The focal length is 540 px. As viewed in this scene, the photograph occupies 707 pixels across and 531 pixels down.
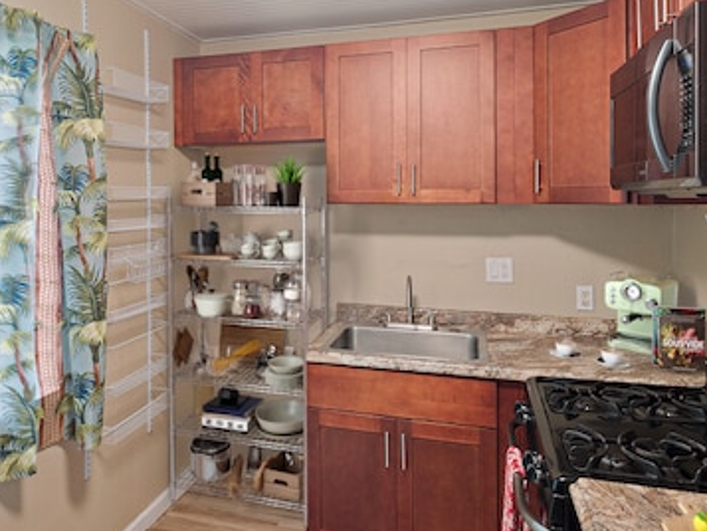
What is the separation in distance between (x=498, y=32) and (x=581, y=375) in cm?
144

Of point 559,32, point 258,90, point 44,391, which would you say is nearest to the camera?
point 44,391

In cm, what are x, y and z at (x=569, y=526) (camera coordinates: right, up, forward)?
(50, -61, 139)

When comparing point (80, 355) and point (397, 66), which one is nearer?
point (80, 355)

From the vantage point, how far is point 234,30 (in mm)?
2794

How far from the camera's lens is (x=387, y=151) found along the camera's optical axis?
2.49m

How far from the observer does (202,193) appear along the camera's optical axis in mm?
2636

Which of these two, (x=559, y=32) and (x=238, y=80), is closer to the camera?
(x=559, y=32)

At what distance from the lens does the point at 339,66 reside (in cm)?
249

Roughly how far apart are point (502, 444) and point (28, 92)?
213 cm

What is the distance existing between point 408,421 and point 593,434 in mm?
809

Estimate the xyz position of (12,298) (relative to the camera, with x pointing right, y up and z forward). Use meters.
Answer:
(-1.11, -0.10, 1.73)

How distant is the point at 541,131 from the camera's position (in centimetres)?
231

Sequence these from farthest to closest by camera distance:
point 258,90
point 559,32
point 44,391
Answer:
point 258,90 → point 559,32 → point 44,391

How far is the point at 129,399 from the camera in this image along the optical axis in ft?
8.13

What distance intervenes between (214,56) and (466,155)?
4.45 ft

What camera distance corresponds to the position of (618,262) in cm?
265

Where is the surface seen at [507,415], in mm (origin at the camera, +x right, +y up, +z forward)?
(579, -554, 2172)

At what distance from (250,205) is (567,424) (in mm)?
1695

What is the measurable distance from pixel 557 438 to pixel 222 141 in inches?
78.3

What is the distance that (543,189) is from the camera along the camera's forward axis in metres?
2.34

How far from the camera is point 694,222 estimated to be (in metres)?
2.32

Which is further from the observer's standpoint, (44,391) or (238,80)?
(238,80)
